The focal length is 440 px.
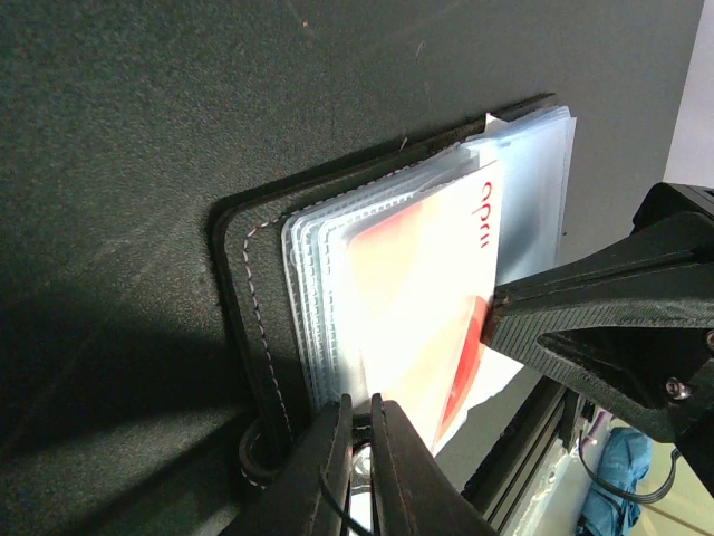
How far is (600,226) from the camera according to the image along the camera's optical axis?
1.010 feet

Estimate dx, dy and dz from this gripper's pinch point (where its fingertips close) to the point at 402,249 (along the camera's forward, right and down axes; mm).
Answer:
(0, 9, -38)

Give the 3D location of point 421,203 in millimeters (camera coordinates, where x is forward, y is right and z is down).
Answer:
(96, 14, -15)

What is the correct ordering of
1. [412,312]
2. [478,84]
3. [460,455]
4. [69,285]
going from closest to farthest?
[69,285] < [412,312] < [478,84] < [460,455]

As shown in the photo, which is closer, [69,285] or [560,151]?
[69,285]

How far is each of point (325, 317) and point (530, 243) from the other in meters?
0.10

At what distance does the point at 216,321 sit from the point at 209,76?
39mm

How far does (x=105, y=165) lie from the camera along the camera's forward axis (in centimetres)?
5.7

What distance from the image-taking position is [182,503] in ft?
0.26

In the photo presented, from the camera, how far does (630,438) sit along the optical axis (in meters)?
0.74

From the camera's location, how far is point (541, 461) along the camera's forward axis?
1.063ft

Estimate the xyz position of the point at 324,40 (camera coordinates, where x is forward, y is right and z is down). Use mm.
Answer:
(80, -6, -42)

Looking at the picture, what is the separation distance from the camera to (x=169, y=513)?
7.7cm

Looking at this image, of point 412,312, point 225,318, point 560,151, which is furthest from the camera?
point 560,151

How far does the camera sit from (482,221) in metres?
0.12

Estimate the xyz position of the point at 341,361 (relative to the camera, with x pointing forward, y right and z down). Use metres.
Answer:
(0.092, -0.003, 0.019)

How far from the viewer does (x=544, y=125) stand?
14.4 centimetres

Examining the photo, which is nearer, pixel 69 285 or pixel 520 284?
pixel 69 285

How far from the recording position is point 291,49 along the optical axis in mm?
75

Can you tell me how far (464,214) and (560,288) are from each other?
47mm

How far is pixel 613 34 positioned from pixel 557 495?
407 mm

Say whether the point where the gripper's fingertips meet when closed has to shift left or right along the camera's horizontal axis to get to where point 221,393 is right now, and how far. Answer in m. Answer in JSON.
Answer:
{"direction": "left", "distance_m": 0.026}

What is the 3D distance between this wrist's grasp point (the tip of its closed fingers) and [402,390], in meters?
0.02

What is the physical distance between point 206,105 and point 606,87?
0.805ft

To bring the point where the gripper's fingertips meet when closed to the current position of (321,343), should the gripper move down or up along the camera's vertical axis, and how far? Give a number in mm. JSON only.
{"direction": "up", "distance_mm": 19}

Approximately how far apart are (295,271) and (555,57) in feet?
0.49
